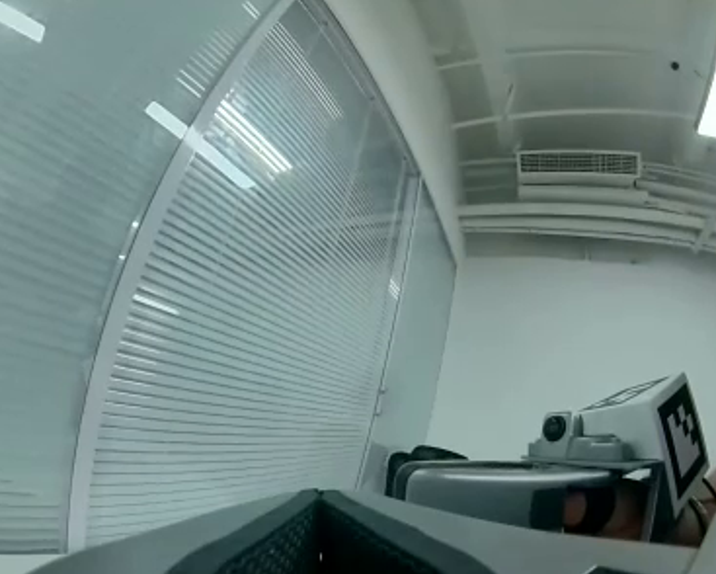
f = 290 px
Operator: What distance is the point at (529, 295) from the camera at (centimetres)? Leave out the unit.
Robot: 223.4
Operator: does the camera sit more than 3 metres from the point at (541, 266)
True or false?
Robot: false
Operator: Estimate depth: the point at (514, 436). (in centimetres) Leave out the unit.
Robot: 180.7
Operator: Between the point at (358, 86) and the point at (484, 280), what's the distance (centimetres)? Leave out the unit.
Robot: 179.7
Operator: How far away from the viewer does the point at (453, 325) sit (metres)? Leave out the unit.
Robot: 2.263
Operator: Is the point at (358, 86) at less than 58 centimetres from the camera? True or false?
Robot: false
